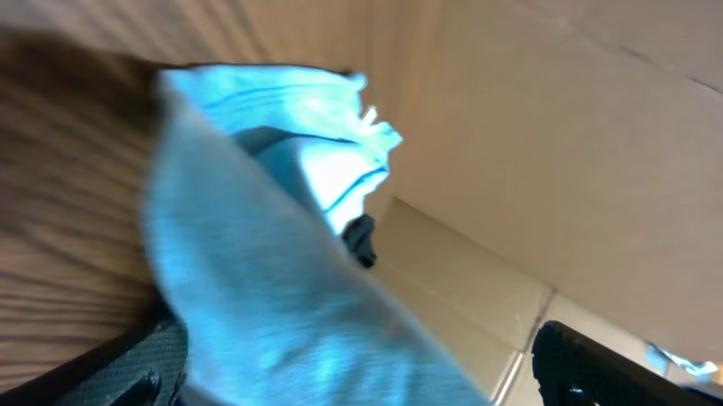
(1) Give the depth of the point at 586,32 relative to the camera.
Solution: 0.338 metres
(2) Can you estimate how far the point at 38,311 is from the point at 478,35?
Solution: 0.436 metres
(3) Compare the depth of the point at 478,35 and the point at 573,274; which is closer to the camera?
Solution: The point at 478,35
(4) How much extra depth does the point at 369,177 have over the point at 73,319?
Solution: 0.345 metres
(5) What's the distance from my viewpoint to the point at 318,53?
Solution: 0.220 metres
(6) Looking at this photo, what's the depth of the point at 38,311?
Solution: 0.132 metres
(7) So how far is the point at 586,32 from the point at 73,319?
Solution: 0.431 metres
